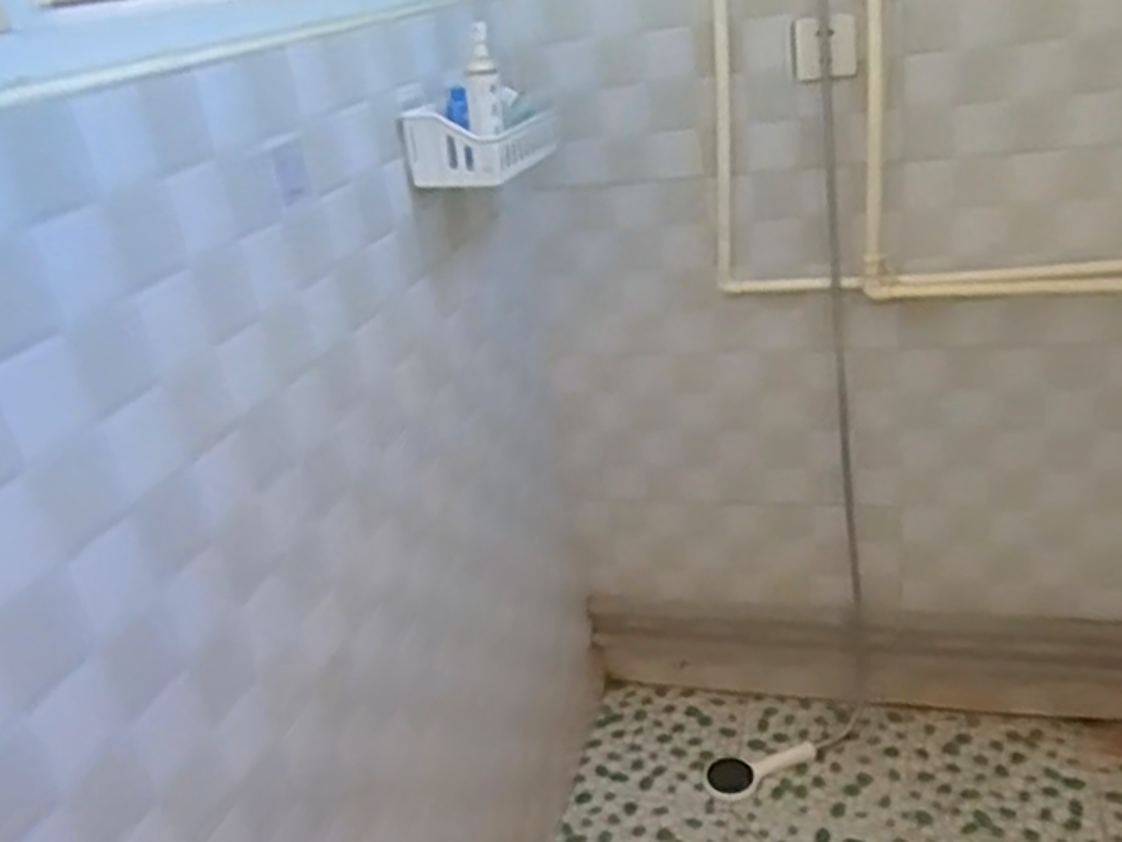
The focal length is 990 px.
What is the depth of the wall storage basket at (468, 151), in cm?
128.7
